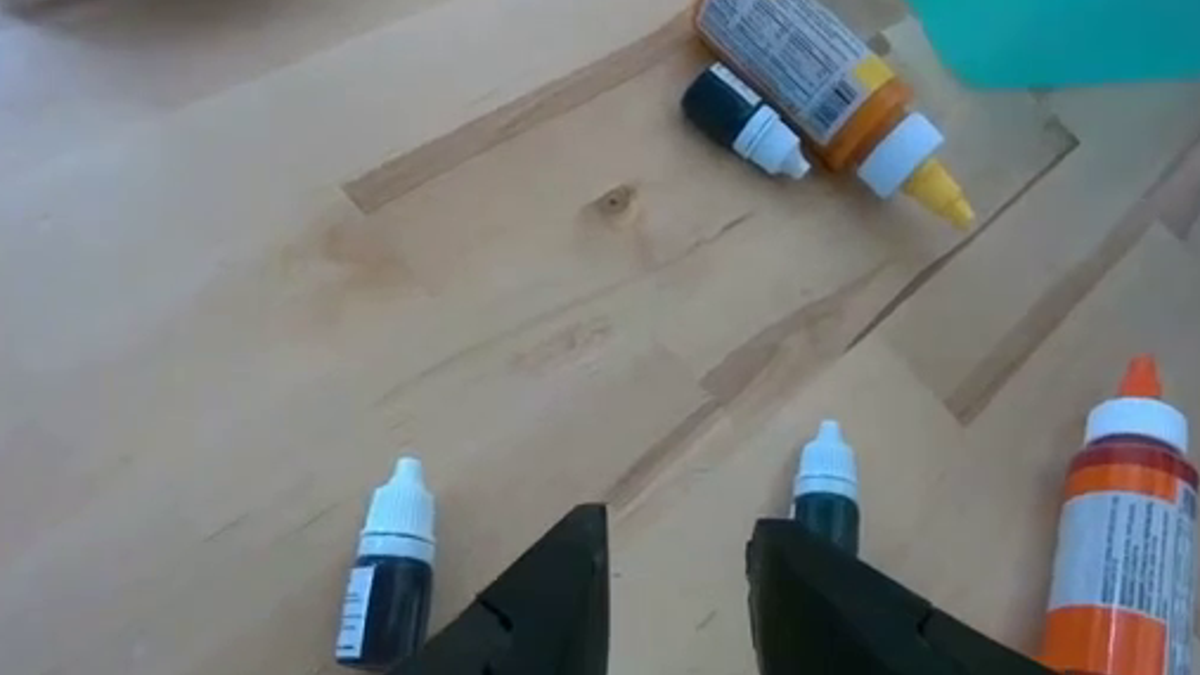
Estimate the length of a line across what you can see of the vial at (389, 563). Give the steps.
Real size ≈ 1.7 cm
Endpoints: (357, 557), (431, 572)
Apparent size = √((431 − 357)² + (572 − 557)²) = 76 px
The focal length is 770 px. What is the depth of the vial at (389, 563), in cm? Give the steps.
Distance = focal length × real size / apparent size = 770 × 1.7 / 76 = 17.2 cm
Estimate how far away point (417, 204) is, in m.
0.23
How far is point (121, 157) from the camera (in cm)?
20.8
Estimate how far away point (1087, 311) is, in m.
0.28
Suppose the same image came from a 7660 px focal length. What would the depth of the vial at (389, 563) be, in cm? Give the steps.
Distance = focal length × real size / apparent size = 7660 × 1.7 / 76 = 171.3 cm
